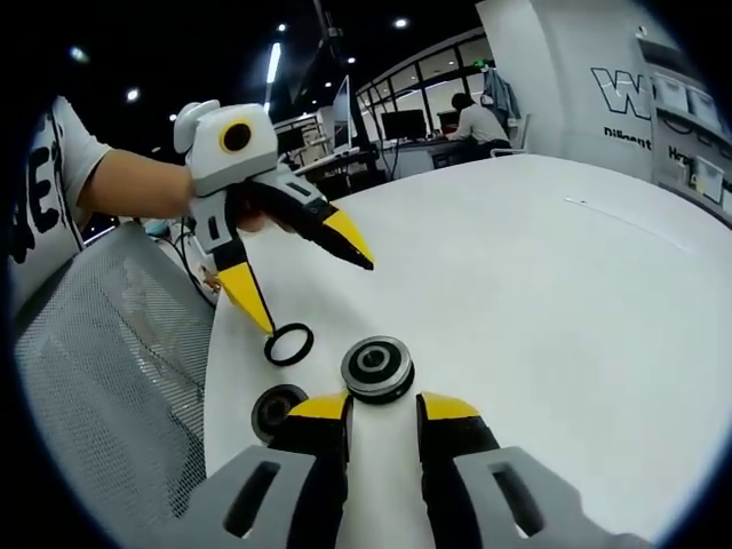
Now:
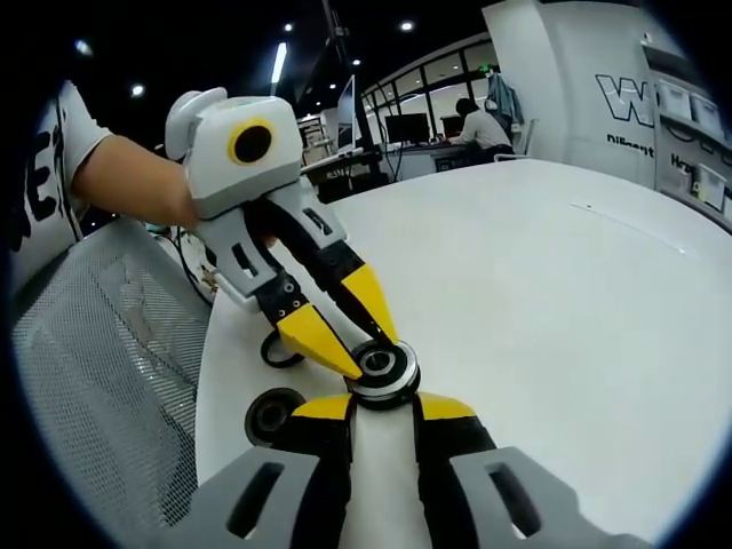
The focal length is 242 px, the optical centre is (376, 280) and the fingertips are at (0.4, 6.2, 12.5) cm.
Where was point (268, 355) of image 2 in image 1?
[271, 353]
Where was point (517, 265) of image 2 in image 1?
[511, 262]
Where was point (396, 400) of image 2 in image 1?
[390, 395]
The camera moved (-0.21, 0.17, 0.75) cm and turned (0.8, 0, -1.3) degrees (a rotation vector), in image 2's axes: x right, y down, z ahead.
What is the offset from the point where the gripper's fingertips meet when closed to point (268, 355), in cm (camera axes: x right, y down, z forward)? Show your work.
Same point in image 1: (271, 353)
Lens distortion: too large to triangulate
Depth by eye ≈ 17.4 cm
Right of the camera ≈ -8.7 cm
Down from the camera ≈ 6.0 cm
Offset = (right, down, depth) - fingertips = (-8.7, 6.0, 17.4) - (0.4, 6.2, 12.5) = (-9.1, -0.2, 4.9) cm
Between the fingers? no
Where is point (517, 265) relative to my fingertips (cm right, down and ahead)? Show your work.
Same point in image 1: (511, 262)
Lens distortion: too large to triangulate
Depth by eye ≈ 20.2 cm
Right of the camera ≈ 13.4 cm
Down from the camera ≈ -1.4 cm
Offset = (right, down, depth) - fingertips = (13.4, -1.4, 20.2) - (0.4, 6.2, 12.5) = (13.0, -7.6, 7.7) cm
Between the fingers? no
